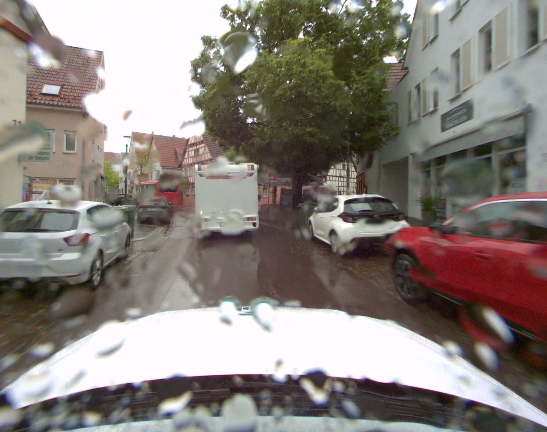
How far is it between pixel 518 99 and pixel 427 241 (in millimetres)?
5704

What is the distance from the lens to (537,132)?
6775 millimetres

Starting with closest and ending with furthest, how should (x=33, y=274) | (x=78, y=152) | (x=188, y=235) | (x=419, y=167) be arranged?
(x=33, y=274) < (x=188, y=235) < (x=419, y=167) < (x=78, y=152)

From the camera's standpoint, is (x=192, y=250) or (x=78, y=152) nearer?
(x=192, y=250)

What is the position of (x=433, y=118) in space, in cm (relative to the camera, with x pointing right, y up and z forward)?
(577, 357, 1129)

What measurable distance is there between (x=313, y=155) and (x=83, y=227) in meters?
13.0

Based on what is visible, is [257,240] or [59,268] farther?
[257,240]

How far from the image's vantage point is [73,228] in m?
4.28

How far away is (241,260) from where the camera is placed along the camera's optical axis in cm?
998

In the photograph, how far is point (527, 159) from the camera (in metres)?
6.91

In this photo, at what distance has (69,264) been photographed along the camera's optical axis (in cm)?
416

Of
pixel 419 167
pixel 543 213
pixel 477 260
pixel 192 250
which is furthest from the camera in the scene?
pixel 419 167

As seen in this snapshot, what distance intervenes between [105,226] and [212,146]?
29781 mm

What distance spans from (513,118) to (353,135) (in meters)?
6.78

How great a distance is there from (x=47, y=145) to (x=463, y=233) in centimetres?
941

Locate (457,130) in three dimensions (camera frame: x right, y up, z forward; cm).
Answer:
(568, 269, 974)

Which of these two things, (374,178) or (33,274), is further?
(374,178)

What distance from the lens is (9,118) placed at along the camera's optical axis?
7096mm

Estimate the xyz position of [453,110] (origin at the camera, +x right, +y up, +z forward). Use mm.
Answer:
(5677, 3368, 9893)

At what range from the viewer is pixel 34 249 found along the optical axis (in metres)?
4.02

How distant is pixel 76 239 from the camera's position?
4.32 meters

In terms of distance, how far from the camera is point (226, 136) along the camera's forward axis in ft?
54.4

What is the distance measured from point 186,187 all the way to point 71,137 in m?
22.4
